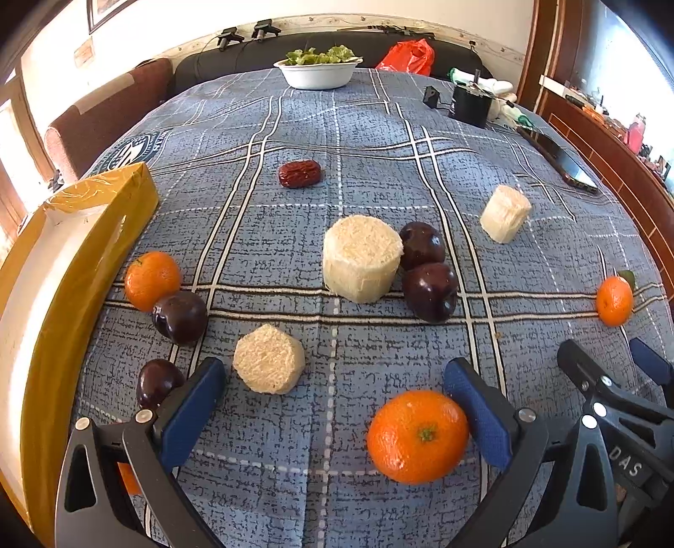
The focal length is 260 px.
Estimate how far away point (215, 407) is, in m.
0.100
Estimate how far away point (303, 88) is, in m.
0.340
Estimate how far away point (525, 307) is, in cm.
12.8
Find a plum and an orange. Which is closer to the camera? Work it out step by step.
Plum: pixel (431, 284), depth ≈ 11.0 cm
Orange: pixel (417, 436), depth ≈ 7.2 cm
Comparison: 7.2 < 11.0
Answer: orange
